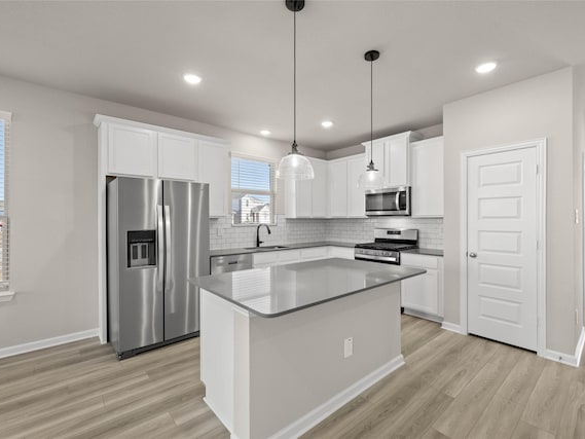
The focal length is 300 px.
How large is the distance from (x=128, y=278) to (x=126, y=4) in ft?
7.49

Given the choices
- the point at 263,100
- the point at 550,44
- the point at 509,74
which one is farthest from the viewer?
the point at 263,100

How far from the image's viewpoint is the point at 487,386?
2.33m

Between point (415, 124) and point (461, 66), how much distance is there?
5.52ft

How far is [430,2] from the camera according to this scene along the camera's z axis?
1886mm

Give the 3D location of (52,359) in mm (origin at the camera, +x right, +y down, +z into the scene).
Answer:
(-2264, 1322, 2868)

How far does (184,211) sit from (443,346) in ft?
10.1

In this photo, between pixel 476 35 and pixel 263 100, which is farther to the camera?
pixel 263 100

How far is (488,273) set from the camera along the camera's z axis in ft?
10.4

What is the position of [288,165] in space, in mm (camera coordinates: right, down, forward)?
(-30, -401, 2202)

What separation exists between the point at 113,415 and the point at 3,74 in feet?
10.5

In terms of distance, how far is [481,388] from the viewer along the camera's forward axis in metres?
2.31

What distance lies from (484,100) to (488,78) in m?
0.35

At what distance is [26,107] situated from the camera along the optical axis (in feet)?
9.92

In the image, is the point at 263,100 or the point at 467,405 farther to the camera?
the point at 263,100

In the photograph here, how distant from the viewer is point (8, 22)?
212 cm

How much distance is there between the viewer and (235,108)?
371 cm

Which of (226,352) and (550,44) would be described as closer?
(226,352)

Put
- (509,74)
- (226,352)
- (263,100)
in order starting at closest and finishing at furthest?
(226,352) < (509,74) < (263,100)

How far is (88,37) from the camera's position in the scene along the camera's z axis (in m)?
2.29

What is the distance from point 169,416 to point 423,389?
73.4 inches

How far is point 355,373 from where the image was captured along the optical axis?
227 cm

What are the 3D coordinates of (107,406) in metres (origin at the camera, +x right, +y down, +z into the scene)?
(-1.32, 1.33, 2.16)
